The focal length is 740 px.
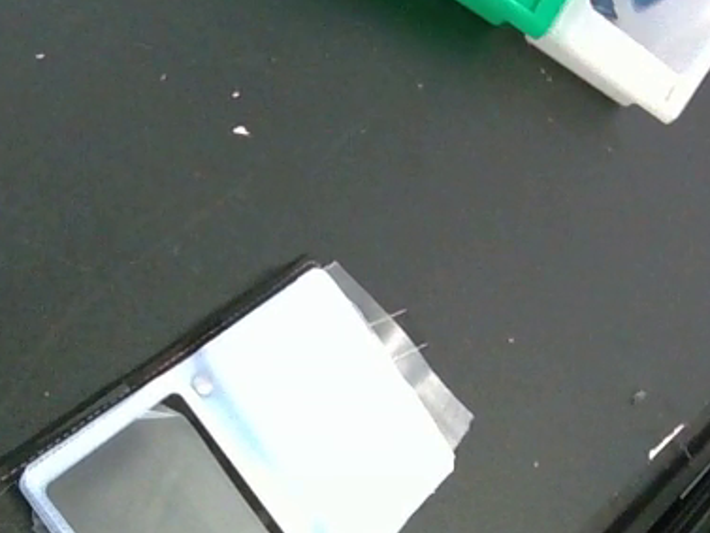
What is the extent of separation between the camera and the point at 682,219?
0.51 meters

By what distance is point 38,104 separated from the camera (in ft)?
0.86

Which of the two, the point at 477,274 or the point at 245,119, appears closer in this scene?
the point at 245,119

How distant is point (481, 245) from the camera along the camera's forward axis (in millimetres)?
370

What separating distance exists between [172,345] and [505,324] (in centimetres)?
17.1

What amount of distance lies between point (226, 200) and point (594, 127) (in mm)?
288

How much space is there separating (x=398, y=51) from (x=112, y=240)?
7.88 inches

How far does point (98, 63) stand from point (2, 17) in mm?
35

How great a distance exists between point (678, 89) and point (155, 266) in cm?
36.7

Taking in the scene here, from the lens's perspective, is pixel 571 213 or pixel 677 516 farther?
pixel 571 213

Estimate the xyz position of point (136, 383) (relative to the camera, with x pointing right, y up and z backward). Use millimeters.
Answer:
(-71, -38, -240)

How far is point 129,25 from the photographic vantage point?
0.30 m

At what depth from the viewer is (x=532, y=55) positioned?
0.47m

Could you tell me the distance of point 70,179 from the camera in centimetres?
25.8

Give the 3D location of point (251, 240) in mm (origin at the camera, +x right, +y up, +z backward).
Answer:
(-40, 10, -291)

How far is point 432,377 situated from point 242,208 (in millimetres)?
101

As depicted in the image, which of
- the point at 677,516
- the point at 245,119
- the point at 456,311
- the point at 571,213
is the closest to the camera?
the point at 245,119

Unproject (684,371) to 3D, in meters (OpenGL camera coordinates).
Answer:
(0.198, -0.063, -0.436)

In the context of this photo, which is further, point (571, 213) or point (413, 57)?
point (571, 213)

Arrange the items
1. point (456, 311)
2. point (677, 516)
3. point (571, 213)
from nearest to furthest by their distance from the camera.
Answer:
1. point (456, 311)
2. point (677, 516)
3. point (571, 213)

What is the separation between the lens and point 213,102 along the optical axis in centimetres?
30.8

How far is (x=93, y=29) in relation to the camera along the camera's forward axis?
0.948 feet

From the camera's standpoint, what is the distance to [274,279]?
0.952ft
